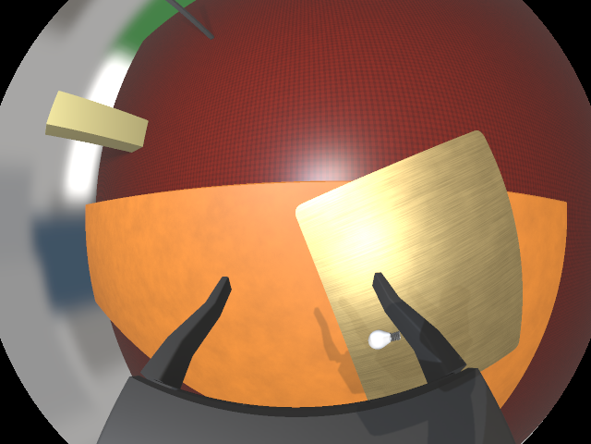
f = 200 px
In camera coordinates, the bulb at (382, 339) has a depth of 213 millimetres.
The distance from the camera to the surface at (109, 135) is 1283 millimetres.
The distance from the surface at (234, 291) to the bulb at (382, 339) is 244 millimetres.
